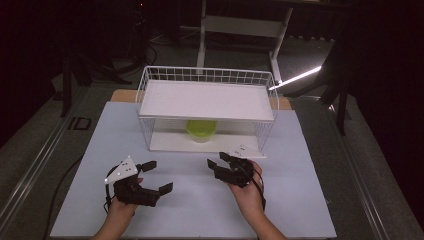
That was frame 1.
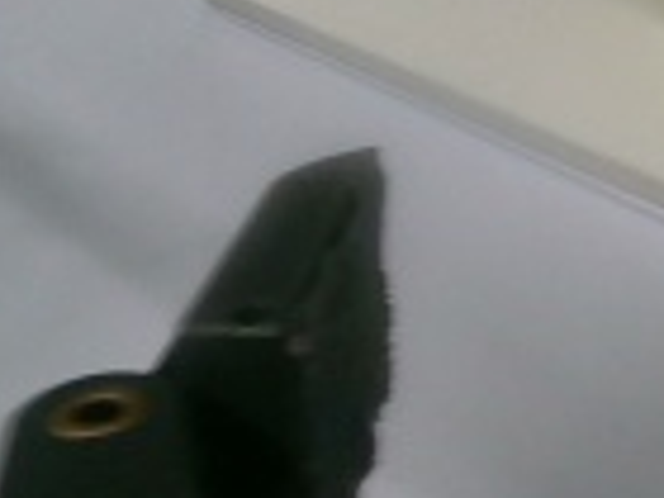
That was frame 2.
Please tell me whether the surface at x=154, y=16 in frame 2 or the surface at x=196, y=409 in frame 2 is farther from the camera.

The surface at x=154, y=16 in frame 2

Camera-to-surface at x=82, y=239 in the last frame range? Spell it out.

Twenty-eight centimetres

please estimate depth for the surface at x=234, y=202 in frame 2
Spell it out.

Twenty-seven centimetres

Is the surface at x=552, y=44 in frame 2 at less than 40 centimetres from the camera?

Yep

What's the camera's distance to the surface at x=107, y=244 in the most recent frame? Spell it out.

Twenty-eight centimetres

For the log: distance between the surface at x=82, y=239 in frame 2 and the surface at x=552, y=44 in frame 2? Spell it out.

Thirteen centimetres

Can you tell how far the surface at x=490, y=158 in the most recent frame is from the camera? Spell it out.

Twenty-six centimetres

